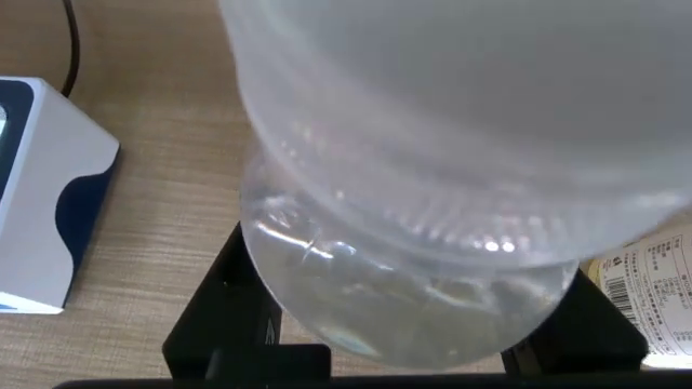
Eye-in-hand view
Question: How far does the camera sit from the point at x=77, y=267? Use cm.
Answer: That's 19.0 cm.

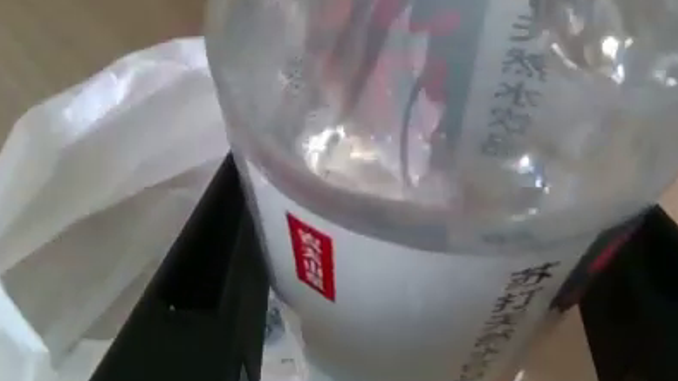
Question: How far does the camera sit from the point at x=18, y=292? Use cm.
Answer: That's 35.0 cm.

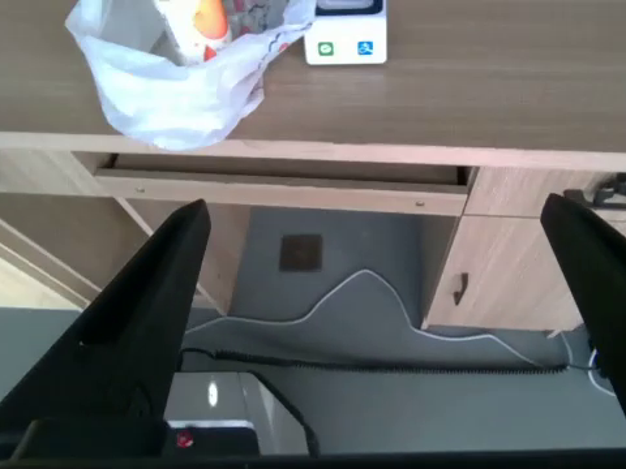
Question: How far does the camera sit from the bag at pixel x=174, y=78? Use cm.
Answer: That's 38.2 cm.

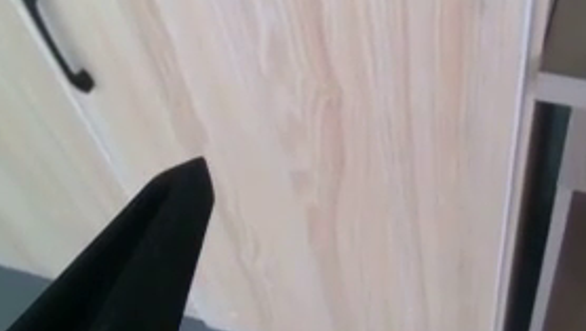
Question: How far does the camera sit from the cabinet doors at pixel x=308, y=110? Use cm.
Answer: That's 61.2 cm.

